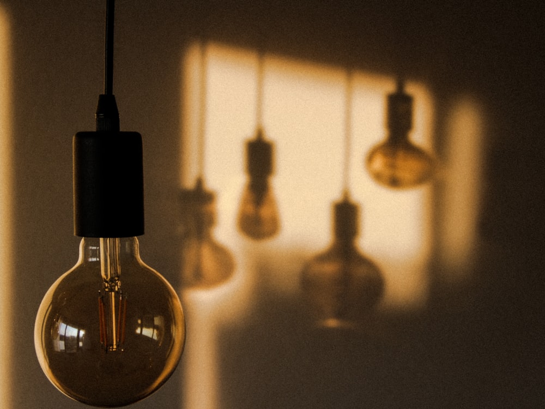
Can you tell how far the point at column 83, row 300 is from the camera in inches? Tell me briefly.
Answer: Around 22.1 in.
I want to know how far the black bulb socket at column 108, row 178 is from the bulb filament at column 111, row 298. In inches, please. Tell me briefly.
Answer: 3.0 in or so.
Can you tell how far the bulb filament at column 111, row 298 is from the camera in inches? Tell me briefly.
Answer: Roughly 22.1 in.
distance from camera to the black bulb socket at column 108, row 178 in inches? Tell me briefly.
Answer: 21.9 in or so.
